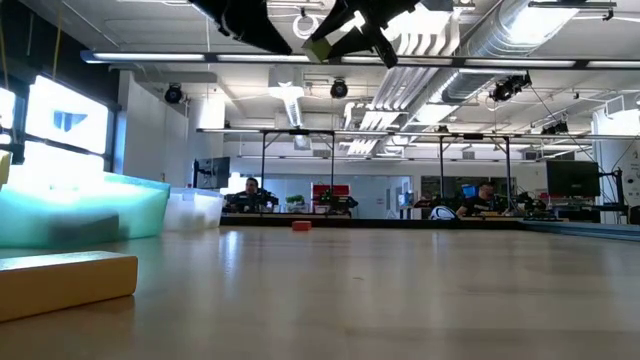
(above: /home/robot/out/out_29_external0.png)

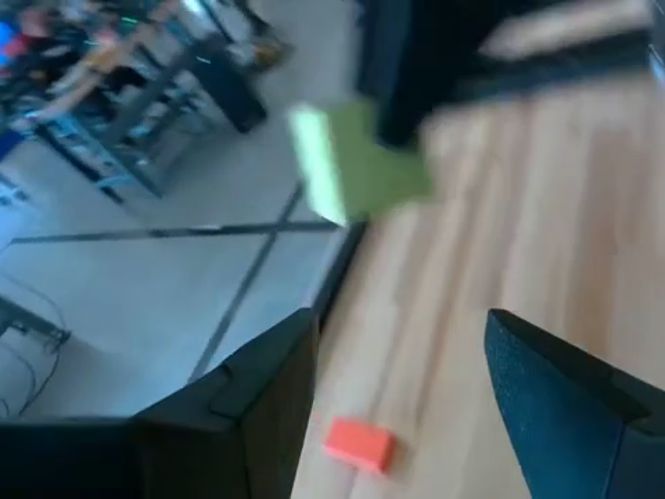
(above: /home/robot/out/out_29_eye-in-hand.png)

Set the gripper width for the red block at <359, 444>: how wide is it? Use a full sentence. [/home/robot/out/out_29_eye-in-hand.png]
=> The span of the red block at <359, 444> from edge to edge is 3.5 cm.
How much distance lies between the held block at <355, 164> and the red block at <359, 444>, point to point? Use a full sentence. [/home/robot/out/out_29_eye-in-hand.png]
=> The 3D distance between the held block at <355, 164> and the red block at <359, 444> comes to 31.0 cm.
